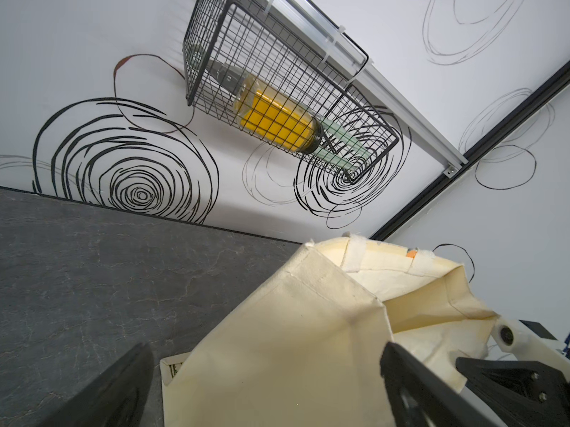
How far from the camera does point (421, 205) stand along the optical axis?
800mm

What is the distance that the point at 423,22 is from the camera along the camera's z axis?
429mm

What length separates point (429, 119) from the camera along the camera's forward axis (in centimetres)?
58.9

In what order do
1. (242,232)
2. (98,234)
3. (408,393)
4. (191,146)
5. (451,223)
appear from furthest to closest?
(451,223), (242,232), (191,146), (98,234), (408,393)

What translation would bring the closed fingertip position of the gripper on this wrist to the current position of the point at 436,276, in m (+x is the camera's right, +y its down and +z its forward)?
(0.201, 0.025, 0.230)

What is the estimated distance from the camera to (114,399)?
2.63 inches

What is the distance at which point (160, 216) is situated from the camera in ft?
1.703

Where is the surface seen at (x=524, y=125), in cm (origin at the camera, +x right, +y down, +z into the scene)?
(61.6, -21.5, 66.7)

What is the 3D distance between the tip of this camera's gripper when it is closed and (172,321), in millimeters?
341

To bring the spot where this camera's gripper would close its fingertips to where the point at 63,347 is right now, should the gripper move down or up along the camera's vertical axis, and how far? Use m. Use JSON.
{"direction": "down", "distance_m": 0.102}

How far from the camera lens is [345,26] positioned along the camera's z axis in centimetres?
38.6

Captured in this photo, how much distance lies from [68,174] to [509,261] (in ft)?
3.237

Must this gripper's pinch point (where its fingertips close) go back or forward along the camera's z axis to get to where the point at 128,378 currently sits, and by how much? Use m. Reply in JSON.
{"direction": "back", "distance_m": 0.021}

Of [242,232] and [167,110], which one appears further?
[242,232]

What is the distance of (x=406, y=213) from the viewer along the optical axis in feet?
2.721

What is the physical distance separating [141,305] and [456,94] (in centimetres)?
74.4

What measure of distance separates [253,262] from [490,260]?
621mm

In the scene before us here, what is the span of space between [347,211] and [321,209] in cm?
10.0

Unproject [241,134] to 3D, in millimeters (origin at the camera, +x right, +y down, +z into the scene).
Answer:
(-89, -147, 471)

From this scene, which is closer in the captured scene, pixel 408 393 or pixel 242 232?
pixel 408 393

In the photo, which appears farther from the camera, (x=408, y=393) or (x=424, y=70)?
(x=424, y=70)

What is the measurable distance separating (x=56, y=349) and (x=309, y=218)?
58.4cm

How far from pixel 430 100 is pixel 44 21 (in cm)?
67.3

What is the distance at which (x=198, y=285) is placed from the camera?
43.5cm

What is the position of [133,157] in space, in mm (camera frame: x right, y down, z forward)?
(-281, -96, 423)

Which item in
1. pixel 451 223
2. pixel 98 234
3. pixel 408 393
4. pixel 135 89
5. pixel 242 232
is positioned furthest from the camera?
pixel 451 223

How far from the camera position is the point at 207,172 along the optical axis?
499 millimetres
